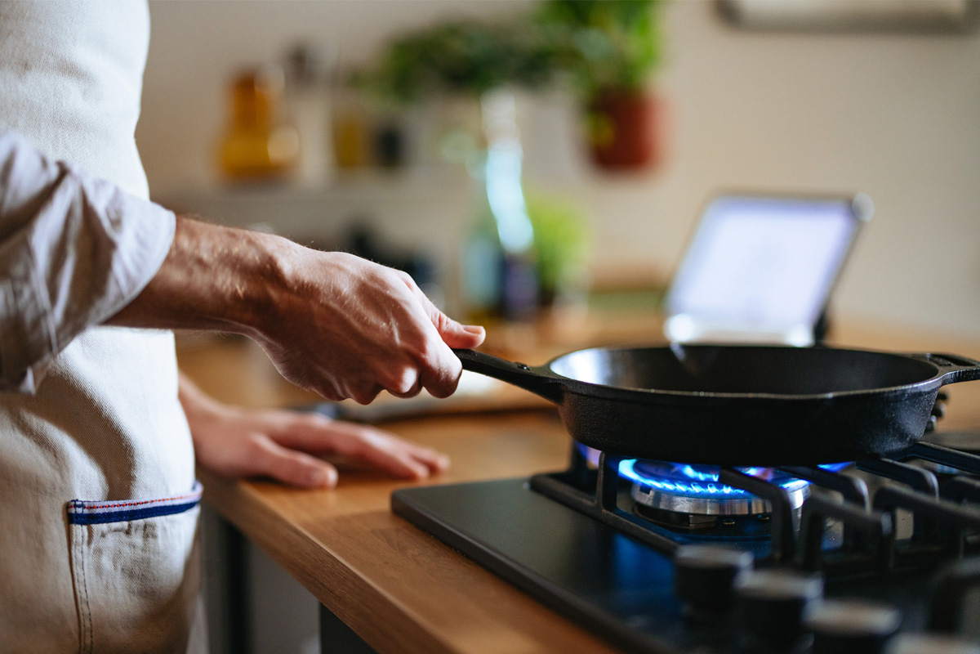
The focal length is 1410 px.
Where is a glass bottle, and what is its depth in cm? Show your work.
Position in the image: (500, 224)
Edges: (498, 90), (501, 318)
Apparent size = √((501 − 498)² + (318 − 90)²) = 228 px
Physical size ≈ 29.6 cm
Depth = focal length × physical size ÷ apparent size = 1410 × 29.6 ÷ 228 = 183.1 cm
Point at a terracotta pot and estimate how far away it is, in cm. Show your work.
Position in the image: (625, 131)
Edges: (616, 93), (633, 167)
Apparent size = √((633 − 616)² + (167 − 93)²) = 76 px
Physical size ≈ 11.5 cm
Depth = focal length × physical size ÷ apparent size = 1410 × 11.5 ÷ 76 = 213.4 cm
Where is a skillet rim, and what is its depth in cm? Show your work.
Position in the image: (741, 396)
Edges: (538, 367), (944, 375)
Apparent size = √((944 − 538)² + (375 − 367)²) = 406 px
Physical size ≈ 25.9 cm
Depth = focal length × physical size ÷ apparent size = 1410 × 25.9 ÷ 406 = 89.9 cm
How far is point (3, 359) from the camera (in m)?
0.86
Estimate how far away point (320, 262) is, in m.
0.93
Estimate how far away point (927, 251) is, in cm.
263.6
